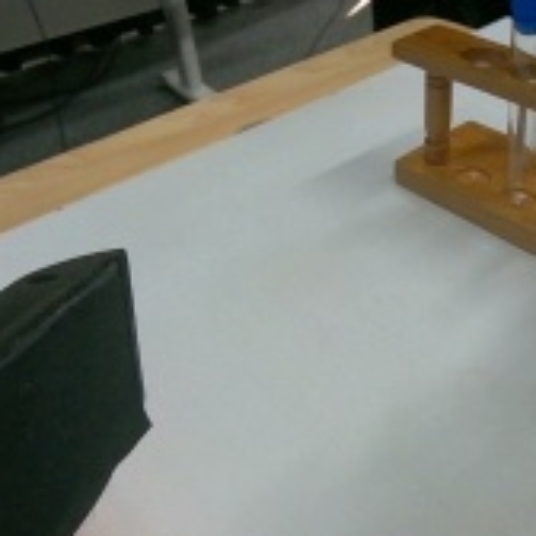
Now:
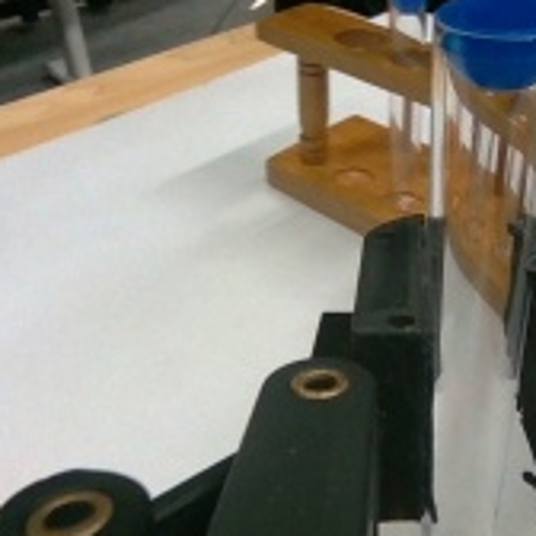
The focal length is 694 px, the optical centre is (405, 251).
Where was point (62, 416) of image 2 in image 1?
[243, 369]
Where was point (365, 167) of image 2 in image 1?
[482, 167]
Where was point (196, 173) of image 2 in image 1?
[332, 173]
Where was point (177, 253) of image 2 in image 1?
[322, 241]
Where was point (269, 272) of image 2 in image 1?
[401, 258]
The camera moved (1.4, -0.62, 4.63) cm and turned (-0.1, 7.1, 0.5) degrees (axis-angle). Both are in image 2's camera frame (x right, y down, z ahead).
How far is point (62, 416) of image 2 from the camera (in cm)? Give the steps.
In image 1: (243, 369)
Lens distortion: small
Corrected for the turn = (243, 369) rotated by (0.1, -7.1, -0.5) degrees = (150, 374)
Parallax in x = 150 - 62 = 88 px
Pixels from centre = 150 - 405 = -255 px
Depth = (focal length · move right - pixels from centre · move ahead) / parallax = (694 · 1.4 - (-255) · 4.63) / 88 = (971.6 - (-1180.65)) / 88 = 2152.25 / 88 = 24.5 cm
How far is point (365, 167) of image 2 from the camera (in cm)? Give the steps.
In image 1: (482, 167)
Lens distortion: small
Corrected for the turn = (482, 167) rotated by (0.1, -7.1, -0.5) degrees = (395, 166)
Parallax in x = 395 - 365 = 30 px
Pixels from centre = 395 - 405 = -10 px
Depth = (focal length · move right - pixels from centre · move ahead) / parallax = (694 · 1.4 - (-10) · 4.63) / 30 = (971.6 - (-46.3)) / 30 = 1017.9 / 30 = 33.9 cm
